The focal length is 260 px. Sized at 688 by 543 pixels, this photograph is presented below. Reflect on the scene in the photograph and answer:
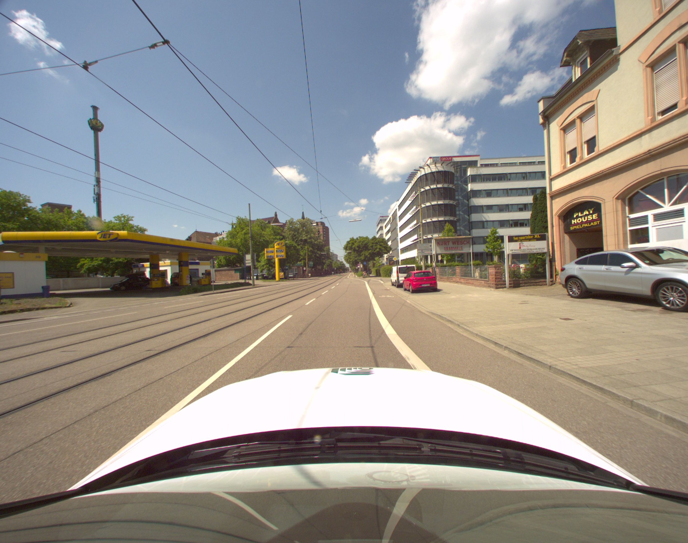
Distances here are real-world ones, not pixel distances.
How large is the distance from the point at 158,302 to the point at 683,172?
1047 inches

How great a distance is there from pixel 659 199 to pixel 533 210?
5.87 m

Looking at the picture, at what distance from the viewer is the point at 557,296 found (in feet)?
32.7

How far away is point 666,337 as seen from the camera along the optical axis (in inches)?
176

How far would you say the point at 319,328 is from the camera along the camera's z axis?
707 cm

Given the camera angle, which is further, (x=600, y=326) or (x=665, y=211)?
(x=665, y=211)

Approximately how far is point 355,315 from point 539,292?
29.8 feet

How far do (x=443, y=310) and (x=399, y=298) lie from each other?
5549mm

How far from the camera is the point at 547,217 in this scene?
14441 millimetres

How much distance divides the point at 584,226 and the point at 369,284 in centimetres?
1973

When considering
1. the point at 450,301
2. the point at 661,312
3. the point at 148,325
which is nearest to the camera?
the point at 661,312

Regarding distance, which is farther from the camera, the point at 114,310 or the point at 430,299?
the point at 114,310

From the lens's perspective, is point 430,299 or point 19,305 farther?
point 19,305

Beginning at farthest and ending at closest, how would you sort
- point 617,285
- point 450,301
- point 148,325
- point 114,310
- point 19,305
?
point 19,305, point 114,310, point 450,301, point 148,325, point 617,285

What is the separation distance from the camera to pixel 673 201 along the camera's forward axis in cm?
872

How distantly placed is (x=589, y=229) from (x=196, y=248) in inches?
1378

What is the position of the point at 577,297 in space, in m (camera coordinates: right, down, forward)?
(8.05, 0.97, 9.07)

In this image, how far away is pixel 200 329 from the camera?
24.4 ft

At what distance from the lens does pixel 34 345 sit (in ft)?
21.4

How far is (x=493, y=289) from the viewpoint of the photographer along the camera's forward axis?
14420 mm

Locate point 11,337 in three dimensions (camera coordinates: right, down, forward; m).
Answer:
(-9.89, 1.94, 7.54)

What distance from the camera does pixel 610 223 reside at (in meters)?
10.6

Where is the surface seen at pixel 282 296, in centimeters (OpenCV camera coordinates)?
(-454, 178, 1755)
